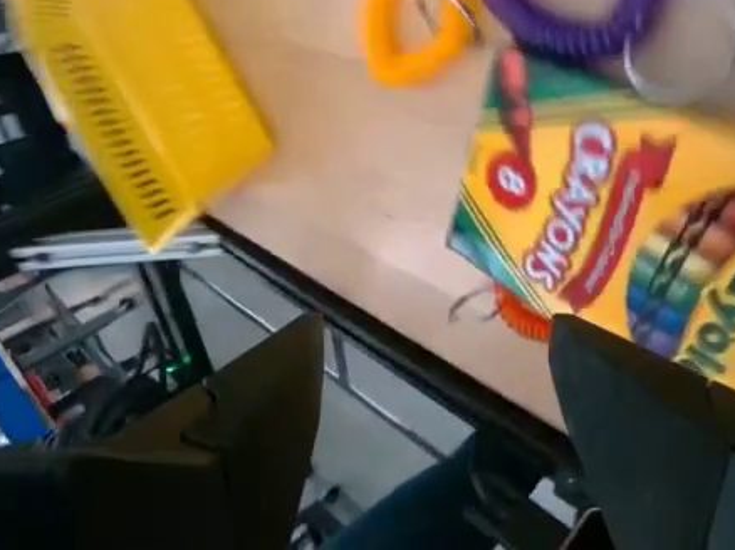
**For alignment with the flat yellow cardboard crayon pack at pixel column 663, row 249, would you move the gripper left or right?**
Right, judging by the image.

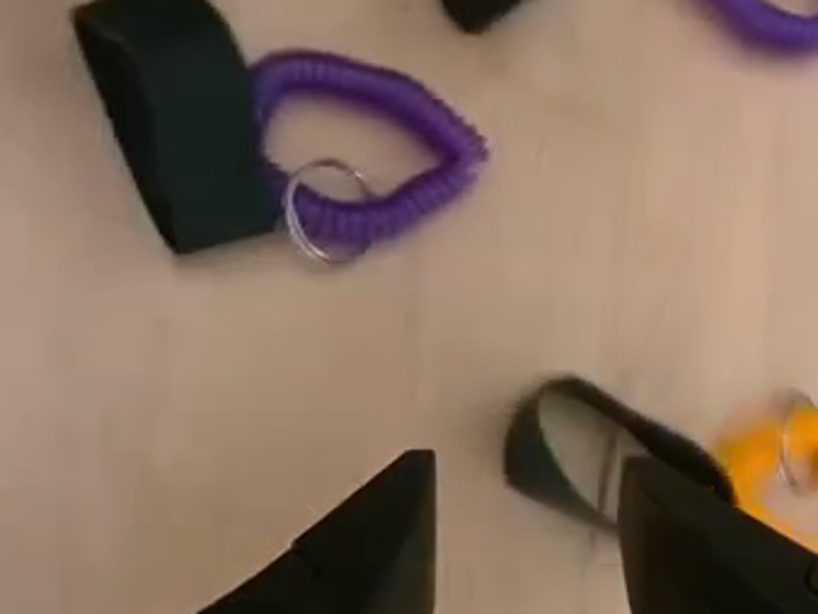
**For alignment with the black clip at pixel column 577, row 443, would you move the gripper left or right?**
Right, judging by the image.

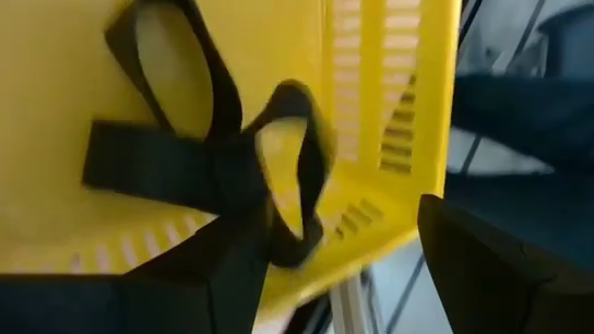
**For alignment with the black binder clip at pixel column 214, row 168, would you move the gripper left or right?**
Left, judging by the image.

